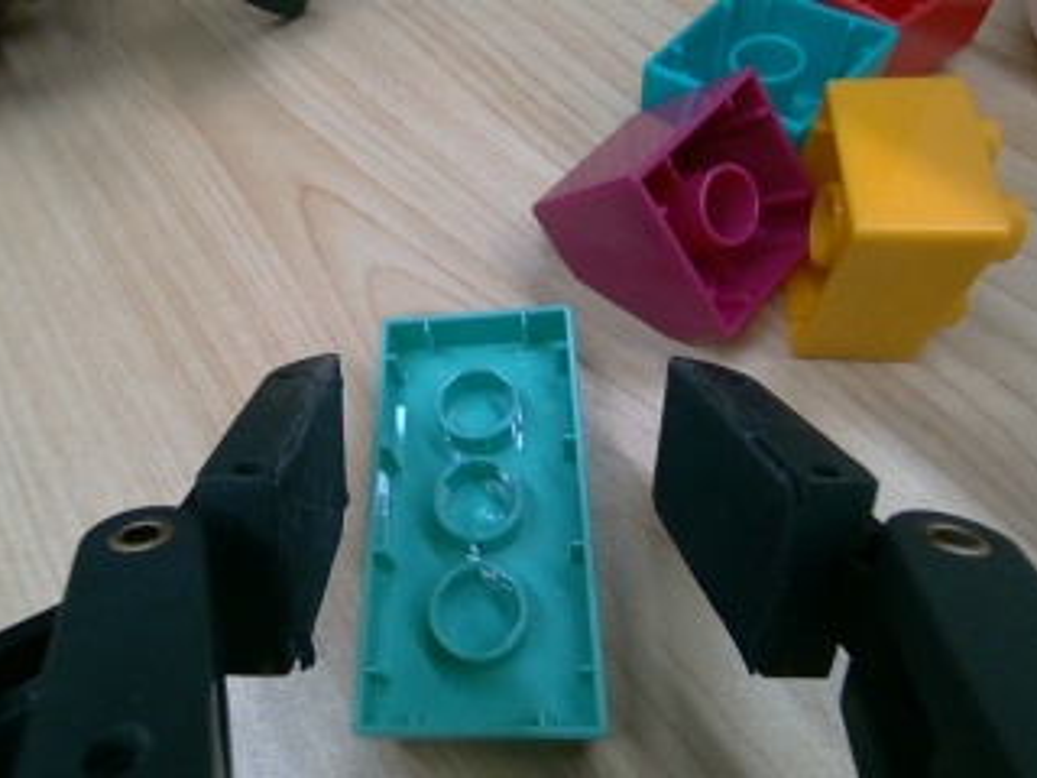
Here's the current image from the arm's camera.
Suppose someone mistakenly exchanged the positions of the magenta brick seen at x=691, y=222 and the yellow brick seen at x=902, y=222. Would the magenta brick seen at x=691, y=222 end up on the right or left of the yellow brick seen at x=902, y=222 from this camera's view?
right
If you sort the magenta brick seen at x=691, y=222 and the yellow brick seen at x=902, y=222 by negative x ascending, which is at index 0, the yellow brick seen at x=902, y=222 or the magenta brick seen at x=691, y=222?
the yellow brick
